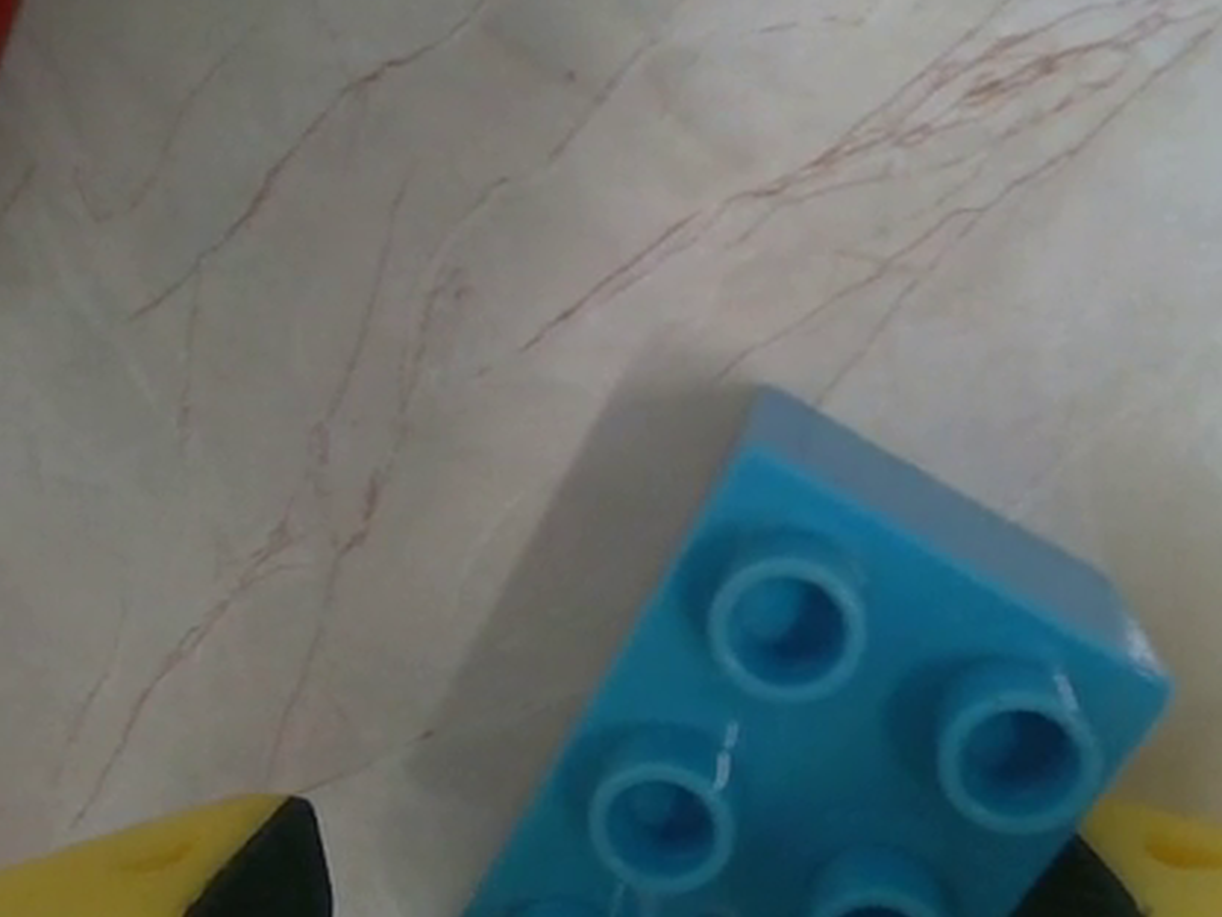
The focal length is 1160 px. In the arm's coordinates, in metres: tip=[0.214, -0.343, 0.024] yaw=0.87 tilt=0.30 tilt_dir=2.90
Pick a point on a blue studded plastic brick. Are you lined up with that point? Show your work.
Blue studded plastic brick: pixel (868, 703)
Spot straight below the gripper: (662, 857)
Gap right in the picture ≈ 0.015 m
Gap up in the picture ≈ 0.021 m
Picture right, in the arm's axes = (cos(yaw), sin(yaw)) = (cos(0.87), sin(0.87)) = (0.645, 0.764)
Picture up, in the arm's axes = (-sin(yaw), cos(yaw)) = (-0.764, 0.645)
Move = gap right * picture right + gap up * picture up = 0.015 * (0.645, 0.764) + 0.021 * (-0.764, 0.645) = (-0.006, 0.025) m
Goal = tip + move = (0.214, -0.343) + (-0.006, 0.025) = (0.208, -0.318) m
Length of the move = sqrt((-0.006)^2 + 0.025^2) = 0.026 m
Lined up (within 0.02 m)? 0.026 >= 0.02, so no
